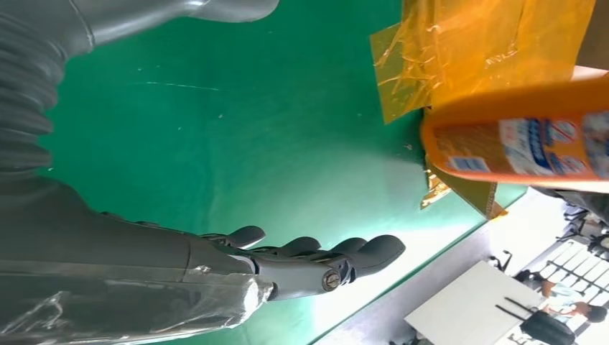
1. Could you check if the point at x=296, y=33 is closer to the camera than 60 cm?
Yes
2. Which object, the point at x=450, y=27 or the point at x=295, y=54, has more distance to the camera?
the point at x=450, y=27
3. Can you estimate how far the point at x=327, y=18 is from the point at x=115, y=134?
They're about 19.0 cm apart.
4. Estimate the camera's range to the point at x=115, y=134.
The depth is 23.2 cm.
